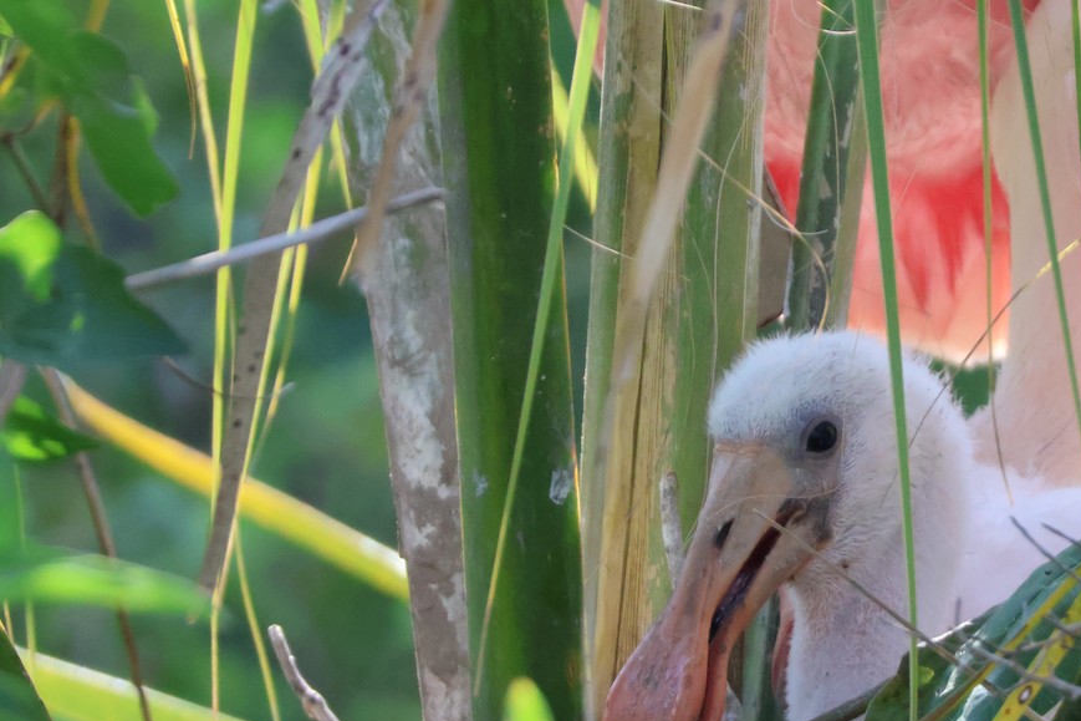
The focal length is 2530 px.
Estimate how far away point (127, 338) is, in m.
1.078
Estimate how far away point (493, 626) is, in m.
1.472
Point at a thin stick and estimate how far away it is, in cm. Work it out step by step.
Position in the image: (274, 244)
Edges: (127, 285), (443, 189)
Size in the image = sqrt((443 - 127)^2 + (285 - 189)^2) = 330 px
Real size ≈ 14.0 cm
Depth = focal length * real size / size in the image = 2530 * 14.0 / 330 = 107.3 cm
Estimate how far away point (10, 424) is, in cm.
111.3
